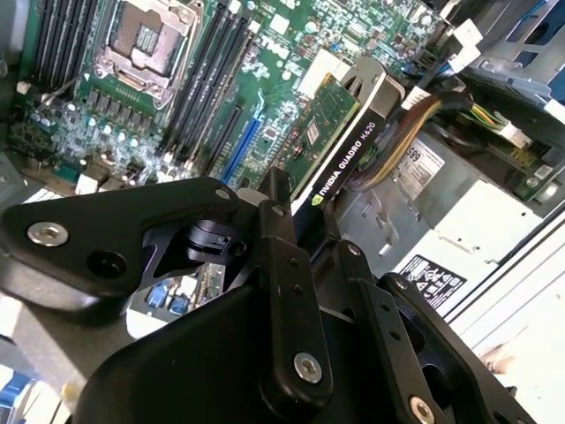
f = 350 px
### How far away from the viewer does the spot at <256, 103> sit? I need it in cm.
Its depth is about 33.3 centimetres.

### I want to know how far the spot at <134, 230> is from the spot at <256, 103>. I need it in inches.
10.9 inches

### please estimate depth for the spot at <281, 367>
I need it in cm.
The depth is 6.1 centimetres.

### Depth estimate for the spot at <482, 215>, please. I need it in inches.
It's about 9.2 inches away.

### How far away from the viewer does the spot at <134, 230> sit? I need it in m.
Somewhere near 0.077 metres.

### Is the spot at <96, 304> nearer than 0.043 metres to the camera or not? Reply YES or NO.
NO

